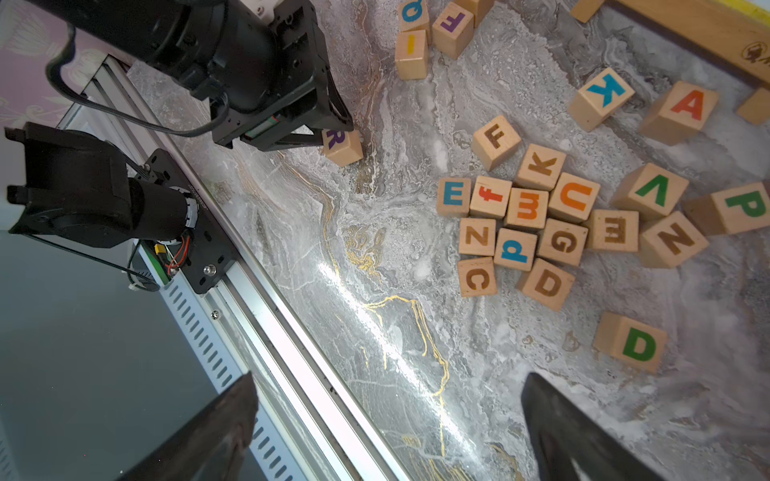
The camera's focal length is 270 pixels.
distance from fingertips to the aluminium rail located at (266,292)?

The gap is 26.2 centimetres.

